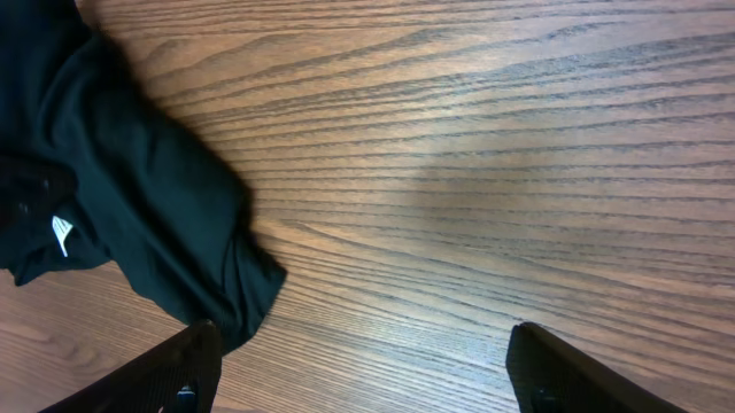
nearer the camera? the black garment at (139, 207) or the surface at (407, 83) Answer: the surface at (407, 83)
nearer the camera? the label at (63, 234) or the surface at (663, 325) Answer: the surface at (663, 325)
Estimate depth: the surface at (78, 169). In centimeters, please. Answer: ~25.4 cm
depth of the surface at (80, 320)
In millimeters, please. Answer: ~361 mm
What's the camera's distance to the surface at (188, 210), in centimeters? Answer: ~25.1 cm
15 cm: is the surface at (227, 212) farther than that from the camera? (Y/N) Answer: Y
